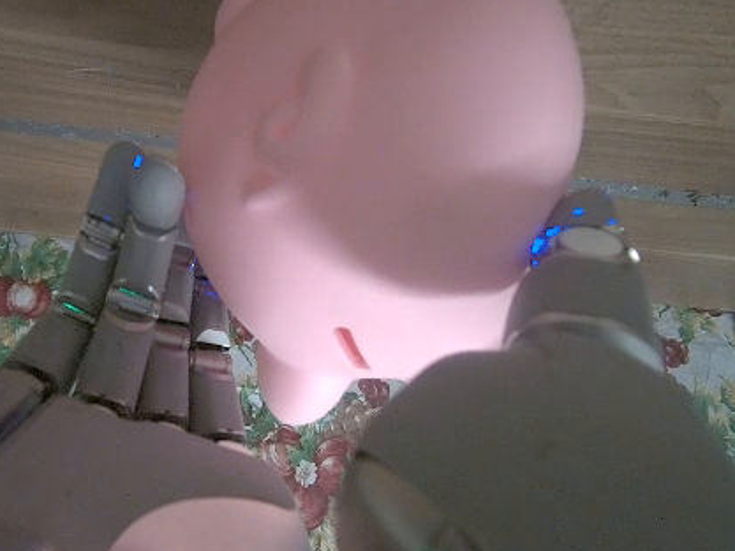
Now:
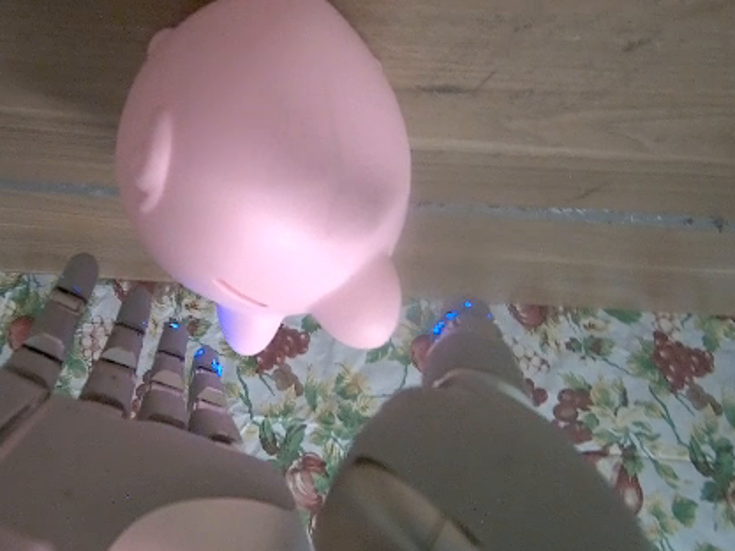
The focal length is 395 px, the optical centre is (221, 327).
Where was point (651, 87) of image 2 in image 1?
[622, 27]
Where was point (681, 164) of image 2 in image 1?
[654, 124]
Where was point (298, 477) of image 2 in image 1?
[273, 449]
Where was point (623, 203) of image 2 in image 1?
[598, 169]
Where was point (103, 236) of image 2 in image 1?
[80, 190]
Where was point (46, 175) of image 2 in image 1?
[15, 111]
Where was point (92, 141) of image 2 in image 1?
[59, 71]
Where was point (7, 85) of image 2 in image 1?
out of view
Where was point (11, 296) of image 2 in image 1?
out of view
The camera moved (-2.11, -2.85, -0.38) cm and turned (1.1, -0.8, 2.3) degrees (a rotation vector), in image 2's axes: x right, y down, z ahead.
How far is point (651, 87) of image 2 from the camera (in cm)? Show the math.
In image 1: (622, 27)
Lens distortion: small, but non-square pixels can throw off triangulation
Depth ≈ 19.5 cm
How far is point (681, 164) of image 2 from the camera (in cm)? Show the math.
In image 1: (654, 124)
Lens distortion: small, but non-square pixels can throw off triangulation
Depth ≈ 25.0 cm
